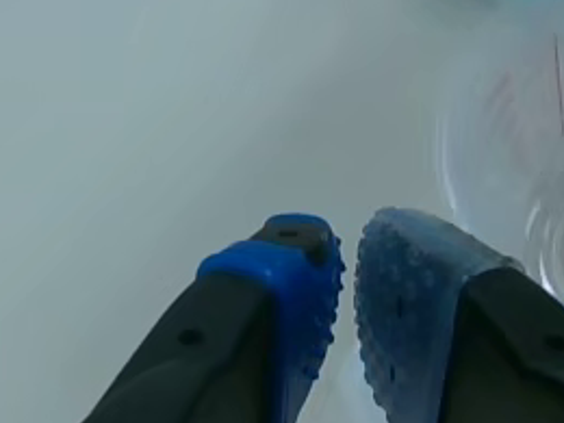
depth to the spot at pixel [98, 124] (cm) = 31.8
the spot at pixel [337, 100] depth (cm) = 29.7
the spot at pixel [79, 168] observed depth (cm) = 31.2
